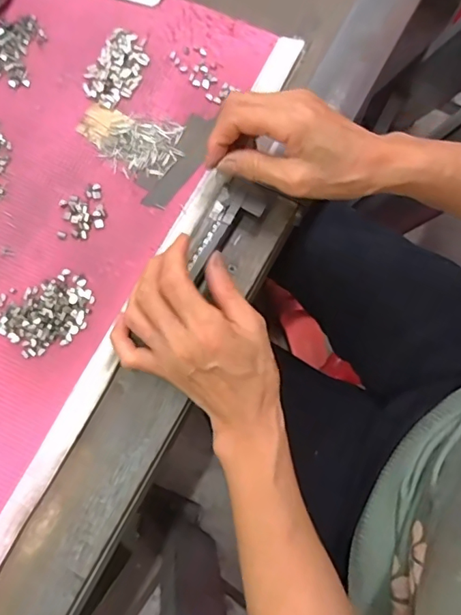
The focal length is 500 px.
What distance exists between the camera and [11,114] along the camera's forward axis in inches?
16.32

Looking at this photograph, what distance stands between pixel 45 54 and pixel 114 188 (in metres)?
0.148

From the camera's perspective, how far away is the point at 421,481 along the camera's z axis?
41.1cm

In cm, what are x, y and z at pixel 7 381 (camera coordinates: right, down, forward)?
(-17.2, 5.7, 37.0)

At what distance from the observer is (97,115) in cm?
41.5

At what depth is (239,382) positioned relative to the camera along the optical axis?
1.087 feet

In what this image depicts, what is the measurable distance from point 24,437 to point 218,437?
0.479 feet

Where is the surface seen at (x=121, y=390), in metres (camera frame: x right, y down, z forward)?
(-0.085, 0.064, 0.376)

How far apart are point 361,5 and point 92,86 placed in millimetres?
246

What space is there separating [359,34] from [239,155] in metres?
0.185

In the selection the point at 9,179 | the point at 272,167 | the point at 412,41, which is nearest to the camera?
the point at 272,167

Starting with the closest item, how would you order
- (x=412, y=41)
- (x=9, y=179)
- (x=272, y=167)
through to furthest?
(x=272, y=167) < (x=9, y=179) < (x=412, y=41)

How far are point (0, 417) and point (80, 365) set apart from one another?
71 mm

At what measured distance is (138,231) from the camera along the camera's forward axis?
39.6 cm

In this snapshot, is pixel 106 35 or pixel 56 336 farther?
pixel 106 35

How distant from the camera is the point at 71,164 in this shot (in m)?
0.406

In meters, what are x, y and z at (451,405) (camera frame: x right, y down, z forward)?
(0.192, 0.085, 0.452)

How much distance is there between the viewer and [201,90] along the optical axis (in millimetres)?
418

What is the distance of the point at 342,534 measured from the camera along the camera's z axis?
53.4cm

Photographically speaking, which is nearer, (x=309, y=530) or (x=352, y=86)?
(x=309, y=530)

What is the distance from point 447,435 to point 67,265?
0.335 metres

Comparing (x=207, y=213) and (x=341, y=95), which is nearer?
(x=207, y=213)

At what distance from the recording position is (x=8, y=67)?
42.2 cm
